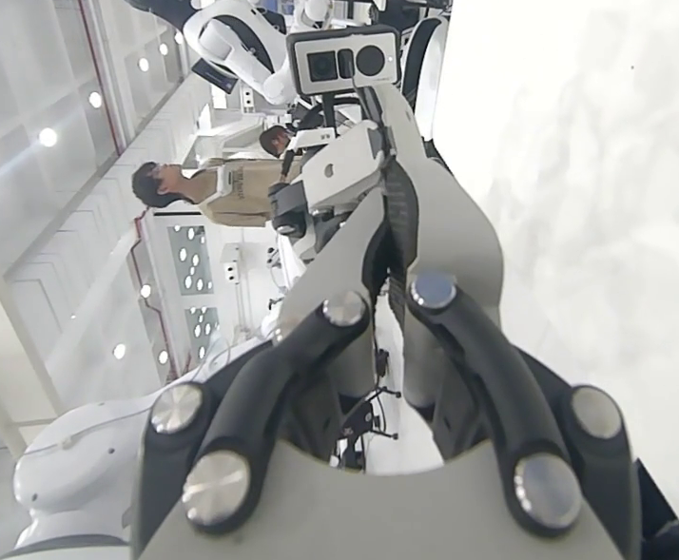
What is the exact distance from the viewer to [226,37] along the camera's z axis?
1.458m

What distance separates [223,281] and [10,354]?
7.367 feet

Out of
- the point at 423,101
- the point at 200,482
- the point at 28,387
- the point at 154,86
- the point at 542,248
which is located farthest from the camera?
the point at 154,86

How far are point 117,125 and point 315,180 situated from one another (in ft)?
22.365

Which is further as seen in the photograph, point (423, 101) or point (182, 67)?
point (182, 67)

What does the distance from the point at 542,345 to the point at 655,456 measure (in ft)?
0.376

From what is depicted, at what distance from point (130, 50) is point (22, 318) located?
143.00 inches

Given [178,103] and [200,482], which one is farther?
[178,103]

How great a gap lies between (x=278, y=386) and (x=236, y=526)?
0.82 inches

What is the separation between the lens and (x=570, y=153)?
0.908 ft

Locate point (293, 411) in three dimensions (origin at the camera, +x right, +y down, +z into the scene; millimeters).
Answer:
(-7, 22, 83)

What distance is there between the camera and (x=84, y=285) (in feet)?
19.142

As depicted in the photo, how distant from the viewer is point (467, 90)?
441 millimetres

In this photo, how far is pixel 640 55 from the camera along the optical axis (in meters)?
0.202

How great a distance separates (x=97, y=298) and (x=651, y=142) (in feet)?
21.382

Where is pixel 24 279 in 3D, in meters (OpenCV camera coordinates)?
(-3.385, -0.090, 5.241)

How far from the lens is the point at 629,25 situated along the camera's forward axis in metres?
0.206

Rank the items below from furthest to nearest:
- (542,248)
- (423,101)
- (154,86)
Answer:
(154,86)
(423,101)
(542,248)

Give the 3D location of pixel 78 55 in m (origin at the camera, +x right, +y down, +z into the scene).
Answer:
(-3.262, -2.872, 5.401)

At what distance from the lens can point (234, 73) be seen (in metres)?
1.513

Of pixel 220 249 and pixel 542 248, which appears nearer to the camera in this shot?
pixel 542 248

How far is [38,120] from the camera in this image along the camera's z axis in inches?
204.17

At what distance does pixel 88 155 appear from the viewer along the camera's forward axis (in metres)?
5.851
